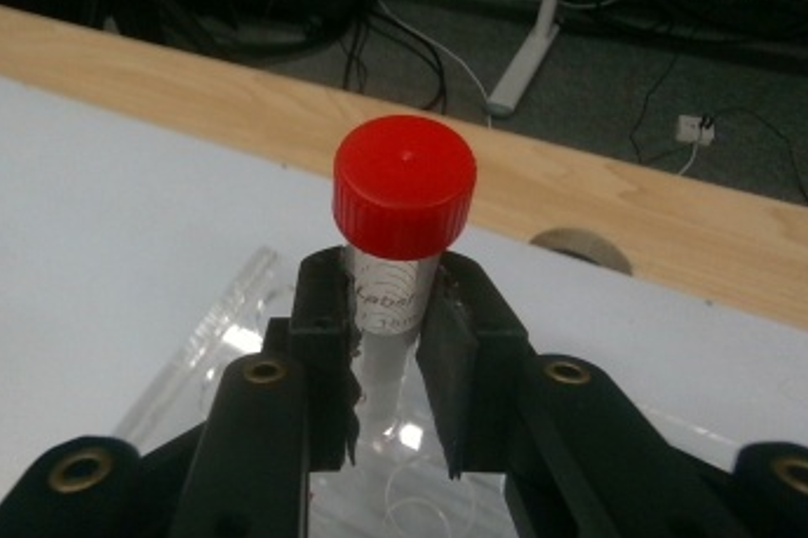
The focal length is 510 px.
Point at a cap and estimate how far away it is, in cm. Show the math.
Location: (402, 170)
Endpoints: (405, 116), (405, 259)
Size in the image = 259 - 116 = 143 px
Physical size ≈ 1.8 cm
Distance from the camera = focal length · physical size / size in the image = 510 · 1.8 / 143 = 6.4 cm
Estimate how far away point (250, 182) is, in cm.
26.5
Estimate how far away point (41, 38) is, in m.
0.41
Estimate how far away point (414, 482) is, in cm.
16.4
